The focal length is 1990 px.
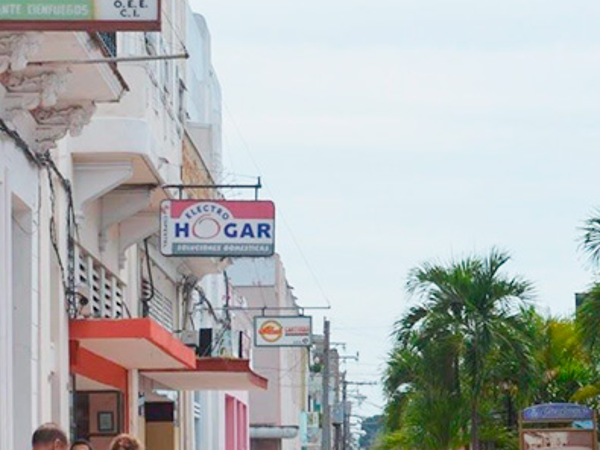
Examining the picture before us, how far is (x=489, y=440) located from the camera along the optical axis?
41.8 metres

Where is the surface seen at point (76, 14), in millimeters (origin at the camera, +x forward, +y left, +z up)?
(13076, 1463, 1376)

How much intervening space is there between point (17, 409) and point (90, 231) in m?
7.65

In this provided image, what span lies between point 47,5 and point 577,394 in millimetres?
31492

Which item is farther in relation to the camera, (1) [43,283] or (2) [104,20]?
(1) [43,283]

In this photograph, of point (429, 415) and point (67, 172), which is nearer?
point (67, 172)

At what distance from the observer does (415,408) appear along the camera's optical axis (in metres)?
43.8

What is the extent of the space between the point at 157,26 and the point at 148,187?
17211 millimetres

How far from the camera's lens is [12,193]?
2121 centimetres

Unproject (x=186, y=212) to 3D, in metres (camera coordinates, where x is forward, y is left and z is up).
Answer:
(32.25, 1.85, 0.21)

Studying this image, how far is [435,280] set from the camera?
4122 centimetres

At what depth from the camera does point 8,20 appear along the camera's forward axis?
13.0 m

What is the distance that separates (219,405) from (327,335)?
948 inches

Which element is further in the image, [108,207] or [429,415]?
[429,415]

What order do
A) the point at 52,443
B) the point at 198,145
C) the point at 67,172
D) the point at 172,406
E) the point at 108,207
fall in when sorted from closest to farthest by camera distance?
the point at 52,443 < the point at 67,172 < the point at 108,207 < the point at 172,406 < the point at 198,145

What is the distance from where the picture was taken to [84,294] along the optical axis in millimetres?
27621

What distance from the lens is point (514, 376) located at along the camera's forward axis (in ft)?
136

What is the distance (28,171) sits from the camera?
22.2 m

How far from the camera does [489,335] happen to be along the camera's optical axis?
40931mm

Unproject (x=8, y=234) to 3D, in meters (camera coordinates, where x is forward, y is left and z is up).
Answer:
(20.75, 3.05, -0.10)

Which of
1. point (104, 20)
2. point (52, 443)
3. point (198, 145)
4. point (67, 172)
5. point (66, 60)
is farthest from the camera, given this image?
point (198, 145)

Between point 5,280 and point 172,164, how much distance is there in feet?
51.7

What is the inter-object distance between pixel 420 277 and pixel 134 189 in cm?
1244
